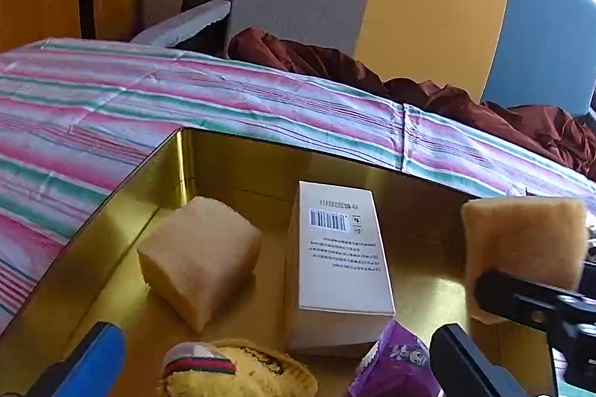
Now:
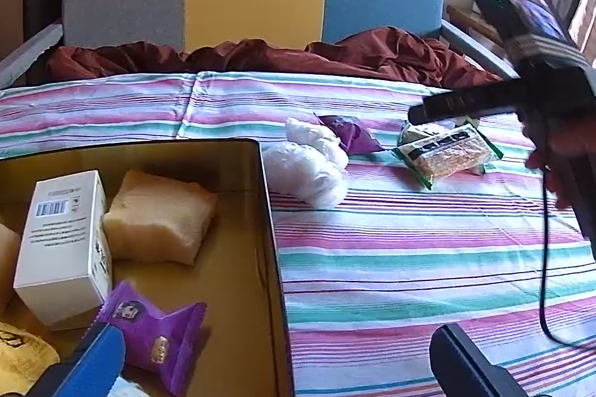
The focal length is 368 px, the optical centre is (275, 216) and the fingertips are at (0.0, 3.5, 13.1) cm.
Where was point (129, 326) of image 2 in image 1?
[418, 373]
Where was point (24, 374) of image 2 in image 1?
out of view
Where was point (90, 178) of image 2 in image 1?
[367, 198]
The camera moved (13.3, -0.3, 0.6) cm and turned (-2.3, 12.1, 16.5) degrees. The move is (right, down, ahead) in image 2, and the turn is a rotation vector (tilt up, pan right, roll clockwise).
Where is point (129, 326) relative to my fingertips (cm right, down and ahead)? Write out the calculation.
Match in image 1: (418, 373)
Lens distortion: too large to triangulate
Depth by eye ≈ 17.6 cm
Right of the camera ≈ -7.7 cm
Down from the camera ≈ 5.8 cm
From the fingertips = (right, down, depth) - fingertips = (-7.7, 5.8, 17.6) - (0.0, 3.5, 13.1) = (-7.7, 2.3, 4.5) cm
Would closing now pinch that exact spot? no
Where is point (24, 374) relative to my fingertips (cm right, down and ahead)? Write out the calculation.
Match in image 1: out of view, so can't triangulate
Depth by eye ≈ 15.2 cm
Right of the camera ≈ -13.7 cm
Down from the camera ≈ 8.6 cm
From the fingertips = (right, down, depth) - fingertips = (-13.7, 8.6, 15.2) - (0.0, 3.5, 13.1) = (-13.7, 5.1, 2.1) cm
Would closing now pinch that exact spot? no
